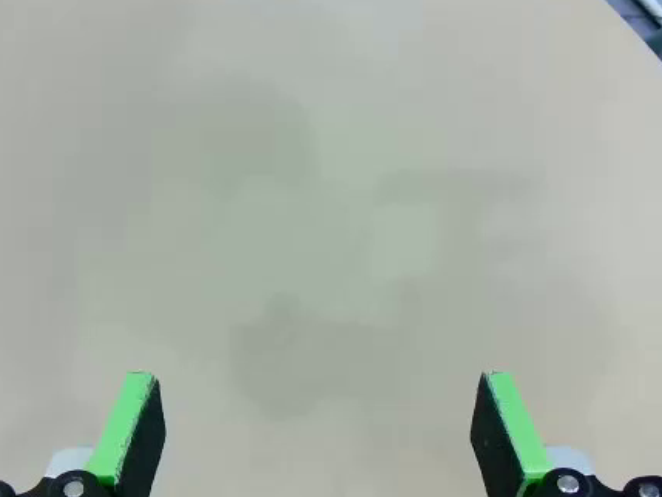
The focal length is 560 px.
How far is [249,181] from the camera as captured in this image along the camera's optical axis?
264mm

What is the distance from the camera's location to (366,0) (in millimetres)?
289

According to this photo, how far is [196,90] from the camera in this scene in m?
0.263

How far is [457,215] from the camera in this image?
0.942 ft

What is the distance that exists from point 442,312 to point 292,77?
0.141 meters

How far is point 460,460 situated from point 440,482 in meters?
0.015

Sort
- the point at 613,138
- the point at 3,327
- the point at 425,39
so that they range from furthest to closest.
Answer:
1. the point at 613,138
2. the point at 425,39
3. the point at 3,327

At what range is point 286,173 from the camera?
269 mm

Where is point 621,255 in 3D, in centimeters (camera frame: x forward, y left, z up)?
(31.1, -17.7, -0.5)

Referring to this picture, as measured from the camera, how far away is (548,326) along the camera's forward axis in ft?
0.963

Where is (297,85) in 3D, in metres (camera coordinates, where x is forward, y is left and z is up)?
(0.274, 0.017, 0.082)

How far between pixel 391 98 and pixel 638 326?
0.672ft

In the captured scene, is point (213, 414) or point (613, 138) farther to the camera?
point (613, 138)

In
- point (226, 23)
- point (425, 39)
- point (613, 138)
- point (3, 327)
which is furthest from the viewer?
point (613, 138)

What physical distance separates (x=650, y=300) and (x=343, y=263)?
0.202 metres

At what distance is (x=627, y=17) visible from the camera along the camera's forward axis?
1.474 meters

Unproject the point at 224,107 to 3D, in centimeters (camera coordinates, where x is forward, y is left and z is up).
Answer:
(26.5, 5.2, 6.9)

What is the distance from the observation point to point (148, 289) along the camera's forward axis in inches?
9.81

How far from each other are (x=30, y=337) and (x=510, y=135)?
0.272 metres

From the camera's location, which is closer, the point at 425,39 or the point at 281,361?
the point at 281,361

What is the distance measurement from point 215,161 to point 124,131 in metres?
0.047

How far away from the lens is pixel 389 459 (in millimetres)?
266

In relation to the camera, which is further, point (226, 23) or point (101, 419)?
point (226, 23)
